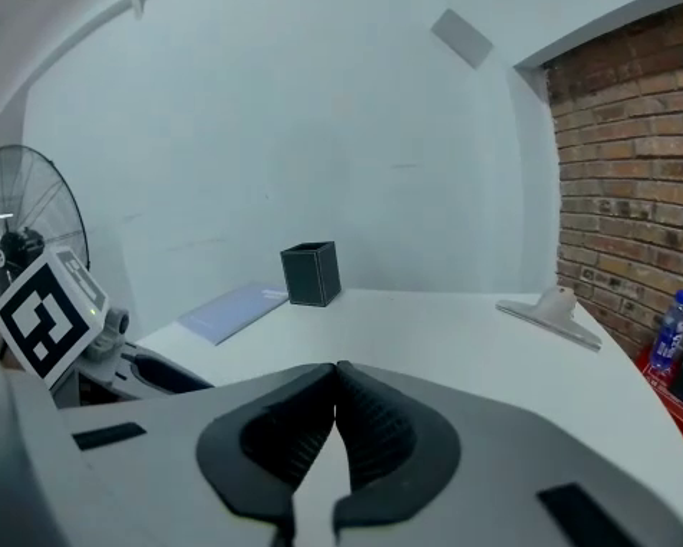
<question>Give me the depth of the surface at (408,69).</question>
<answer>about 61.8 centimeters</answer>
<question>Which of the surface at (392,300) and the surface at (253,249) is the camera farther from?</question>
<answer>the surface at (253,249)</answer>
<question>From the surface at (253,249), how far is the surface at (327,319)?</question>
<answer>about 47.9 centimeters</answer>
